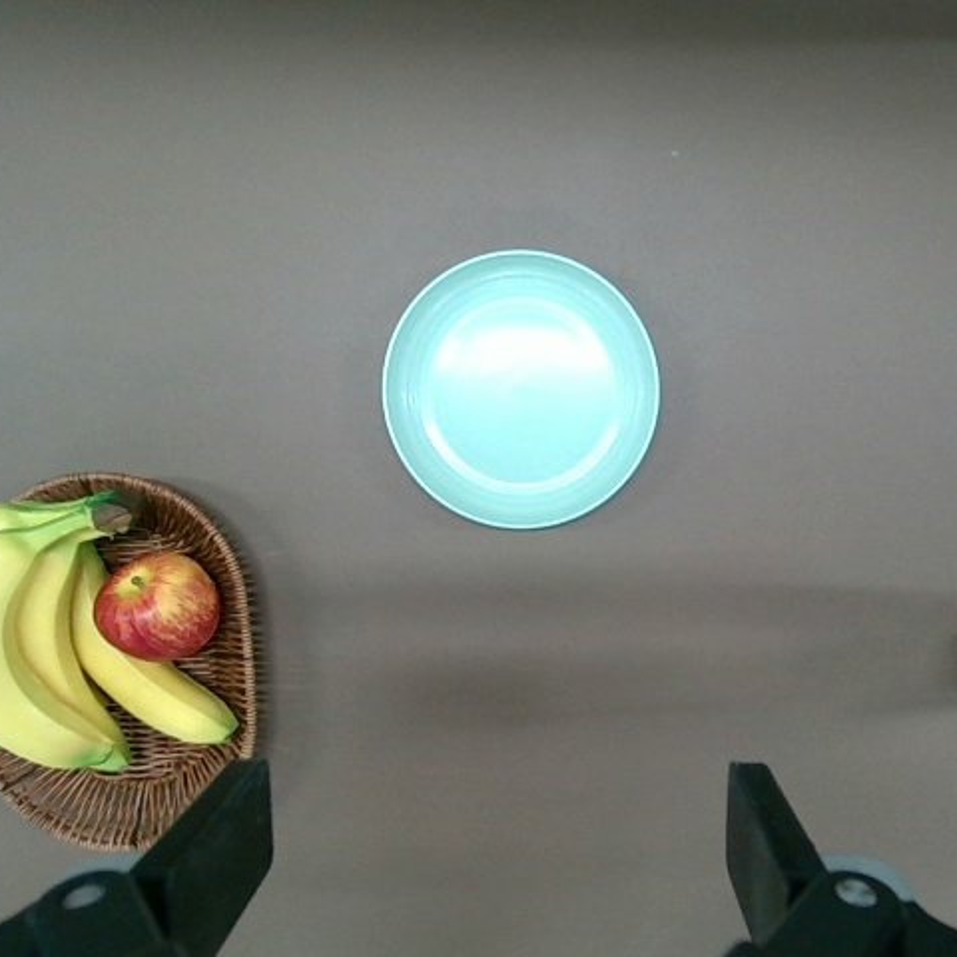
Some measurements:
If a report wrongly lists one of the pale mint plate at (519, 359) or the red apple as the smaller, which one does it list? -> The pale mint plate.
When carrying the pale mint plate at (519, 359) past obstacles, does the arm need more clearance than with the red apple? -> Yes.
